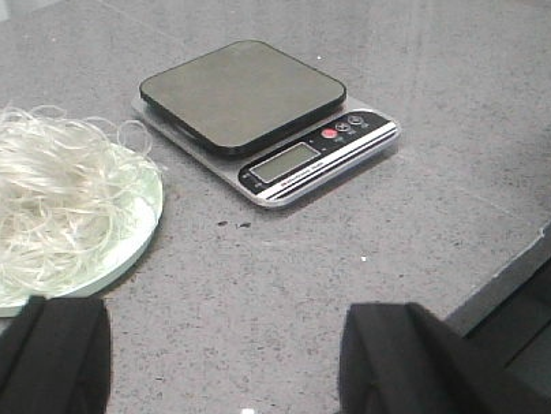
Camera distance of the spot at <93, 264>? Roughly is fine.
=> Approximately 43 centimetres.
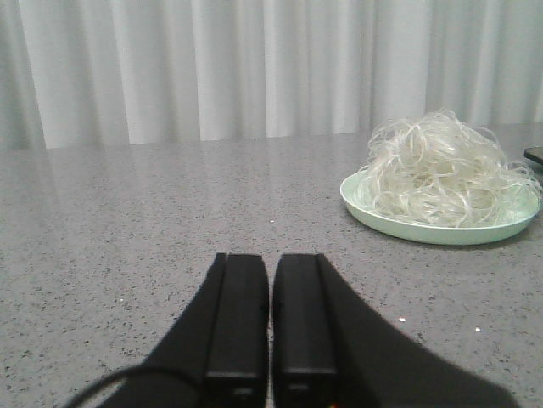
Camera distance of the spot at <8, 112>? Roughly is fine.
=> Approximately 78 centimetres.
